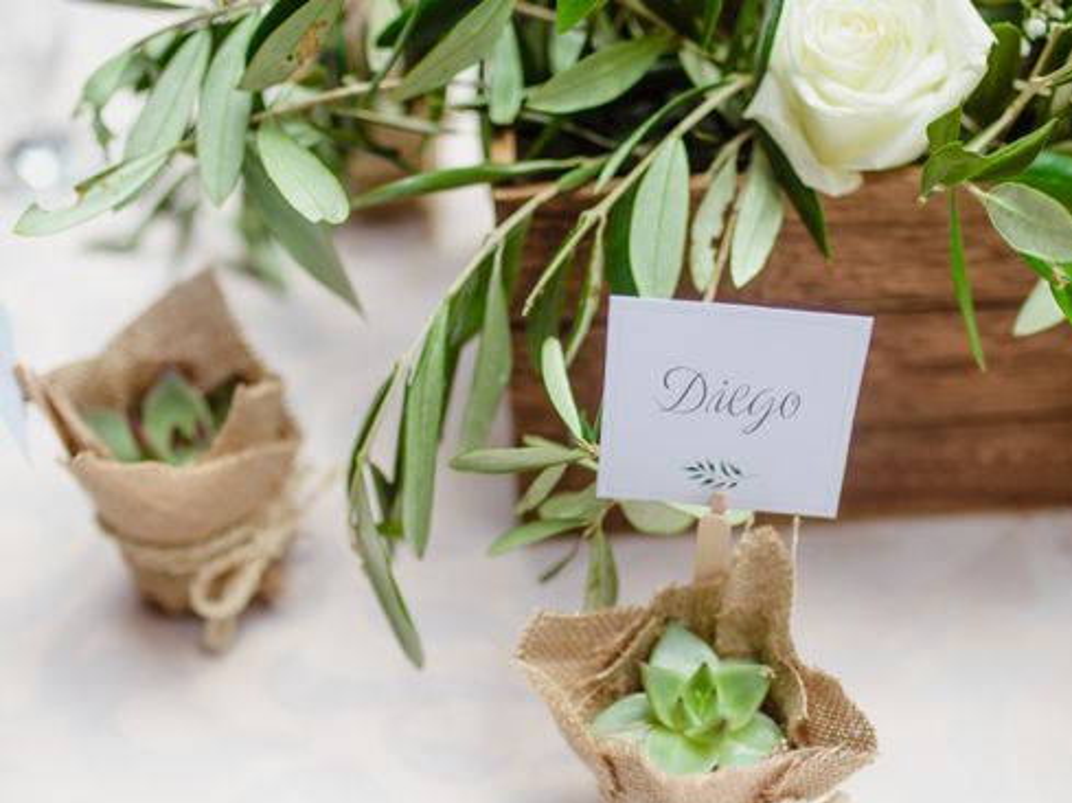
Q1. Quick one: is the burlap pot with green leaf near 204,496 under 10 centimeters wide?
(1) No
(2) Yes
A1. 2

Q2. Give me the width of the wooden clothespin, please.
A2. 1.0 centimeters

Q3. Report the depth value at the white place card near 728,404.
(1) 27.3 centimeters
(2) 13.1 centimeters
(3) 6.2 centimeters
(4) 57.2 centimeters
A3. 4

Q4. Give me the width of the green leaf near 424,431, please.
A4. 1.2 centimeters

Q5. Grasp planning: width of the white place card near 728,404?
(1) 13.3 centimeters
(2) 7.4 centimeters
A5. 2

Q6. How much length does the green leaf near 424,431 have?
(1) 5.0 centimeters
(2) 3.2 centimeters
(3) 7.8 centimeters
(4) 2.0 centimeters
A6. 3

Q7. The burlap pot with green leaf near 204,496 — how long is it?
(1) 6.5 centimeters
(2) 11.5 centimeters
(3) 3.6 centimeters
(4) 20.7 centimeters
A7. 2

